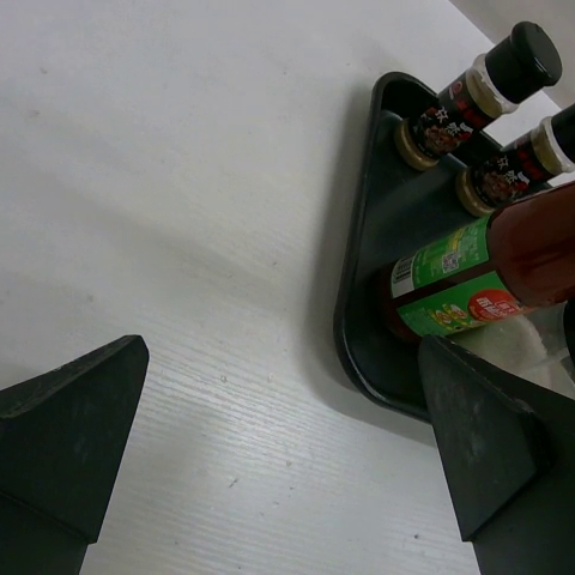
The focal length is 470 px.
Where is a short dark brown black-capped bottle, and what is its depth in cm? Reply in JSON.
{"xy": [524, 65], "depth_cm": 26.0}
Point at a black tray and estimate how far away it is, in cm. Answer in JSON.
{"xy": [406, 209], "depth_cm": 32.2}
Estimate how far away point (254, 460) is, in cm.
21.0
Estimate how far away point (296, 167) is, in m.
0.278
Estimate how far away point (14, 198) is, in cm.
18.9
